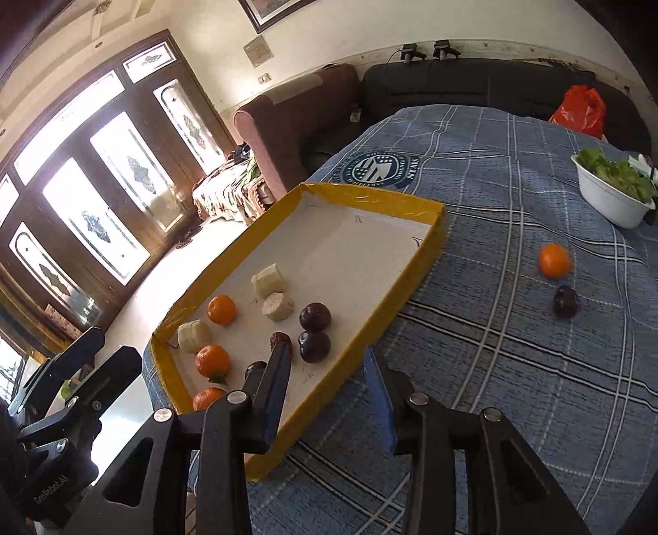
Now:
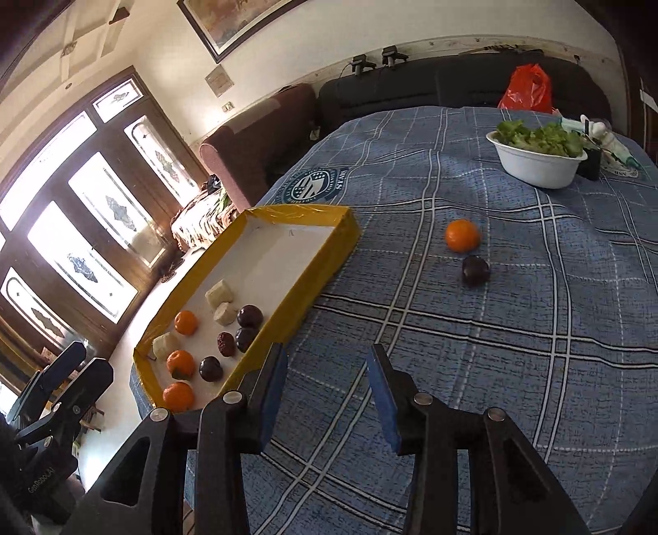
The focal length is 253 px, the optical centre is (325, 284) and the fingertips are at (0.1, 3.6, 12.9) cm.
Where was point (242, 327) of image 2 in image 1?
[307, 330]
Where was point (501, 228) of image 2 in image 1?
[583, 259]
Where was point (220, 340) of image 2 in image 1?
[274, 342]
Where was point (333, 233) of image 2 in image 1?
[430, 232]
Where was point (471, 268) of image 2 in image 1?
[566, 299]
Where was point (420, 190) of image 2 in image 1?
[507, 200]
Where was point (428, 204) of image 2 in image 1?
[516, 217]
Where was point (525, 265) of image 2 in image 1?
[604, 303]
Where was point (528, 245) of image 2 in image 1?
[607, 283]
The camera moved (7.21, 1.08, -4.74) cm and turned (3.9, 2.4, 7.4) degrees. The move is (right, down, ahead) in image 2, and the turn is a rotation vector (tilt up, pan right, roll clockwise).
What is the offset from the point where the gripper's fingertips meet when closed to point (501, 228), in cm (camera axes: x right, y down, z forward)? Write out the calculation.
Match in image 1: (583, 259)
Lens distortion: too large to triangulate
Depth by eye: about 21.7 cm
Right of the camera: about 18.8 cm
Down from the camera: about -6.0 cm
Offset = (right, down, depth) - fingertips = (18.8, -6.0, 21.7) - (0.1, 3.6, 12.9) = (18.7, -9.6, 8.8) cm
Between the fingers? no
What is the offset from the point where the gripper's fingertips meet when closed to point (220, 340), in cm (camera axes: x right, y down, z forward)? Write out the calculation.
Match in image 1: (274, 342)
Lens distortion: too large to triangulate
Depth by eye: about 26.4 cm
Right of the camera: about -11.9 cm
Down from the camera: about 6.4 cm
Offset = (right, down, depth) - fingertips = (-11.9, 6.4, 26.4) - (0.1, 3.6, 12.9) = (-12.0, 2.8, 13.5) cm
Between the fingers? no
